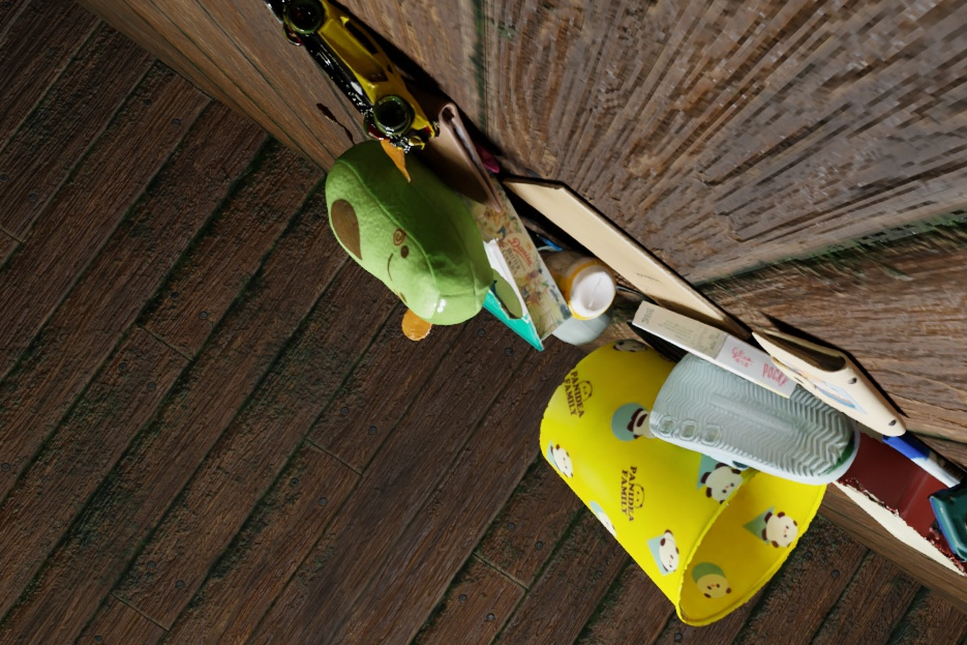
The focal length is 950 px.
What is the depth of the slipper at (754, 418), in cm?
88.6
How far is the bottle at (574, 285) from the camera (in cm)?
95.2
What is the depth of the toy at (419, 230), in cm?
78.0
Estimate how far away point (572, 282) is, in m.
1.030
